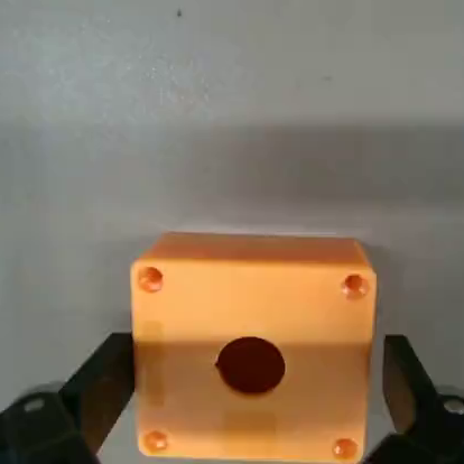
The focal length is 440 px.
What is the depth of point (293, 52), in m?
0.152
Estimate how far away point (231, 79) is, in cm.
15.4
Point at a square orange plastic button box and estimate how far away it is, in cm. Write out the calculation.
Pixel: (253, 326)
Endpoints: (134, 343), (369, 351)
Size in pixels = √((369 - 134)² + (351 - 343)²) = 235 px
Physical size ≈ 7.5 cm
Distance from the camera = focal length × physical size / size in pixels = 440 × 7.5 / 235 = 14.0 cm
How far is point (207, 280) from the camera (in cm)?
13.5
